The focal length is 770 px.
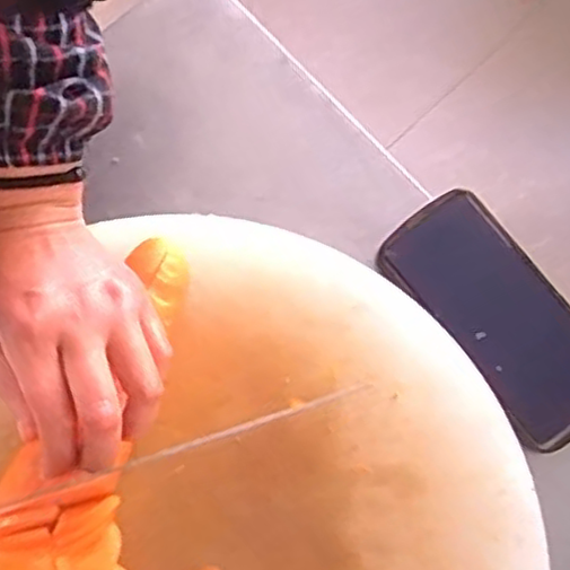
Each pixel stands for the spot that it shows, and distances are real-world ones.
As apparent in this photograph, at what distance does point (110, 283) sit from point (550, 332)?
27.1 centimetres

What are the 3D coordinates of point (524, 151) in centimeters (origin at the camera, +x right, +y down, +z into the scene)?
(46.7, -25.9, 151.0)

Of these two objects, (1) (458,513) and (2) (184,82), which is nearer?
(1) (458,513)

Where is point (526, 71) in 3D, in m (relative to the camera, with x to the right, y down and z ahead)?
(0.455, -0.401, 1.462)

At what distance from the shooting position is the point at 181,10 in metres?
0.523

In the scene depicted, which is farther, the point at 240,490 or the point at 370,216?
the point at 370,216

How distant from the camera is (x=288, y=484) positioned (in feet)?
1.442

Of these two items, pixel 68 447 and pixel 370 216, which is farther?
pixel 370 216

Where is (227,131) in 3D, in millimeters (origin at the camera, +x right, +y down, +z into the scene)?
(-38, -100, 508)

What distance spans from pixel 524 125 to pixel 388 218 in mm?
1080

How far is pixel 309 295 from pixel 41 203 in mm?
162

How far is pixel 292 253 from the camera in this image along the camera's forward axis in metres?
0.469

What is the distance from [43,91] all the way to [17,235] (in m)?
0.073

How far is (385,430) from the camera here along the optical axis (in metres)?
0.448

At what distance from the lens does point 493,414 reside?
448 millimetres

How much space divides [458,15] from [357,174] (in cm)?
105.1

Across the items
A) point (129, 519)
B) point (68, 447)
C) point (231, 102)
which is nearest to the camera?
point (68, 447)

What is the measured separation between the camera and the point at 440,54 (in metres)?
1.458

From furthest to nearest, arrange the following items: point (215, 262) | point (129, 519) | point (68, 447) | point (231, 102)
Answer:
point (231, 102) → point (215, 262) → point (129, 519) → point (68, 447)

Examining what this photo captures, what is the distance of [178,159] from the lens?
50.4 centimetres

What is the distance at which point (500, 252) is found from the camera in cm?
48.6

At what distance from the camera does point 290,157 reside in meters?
0.505

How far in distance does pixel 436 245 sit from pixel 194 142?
0.556ft
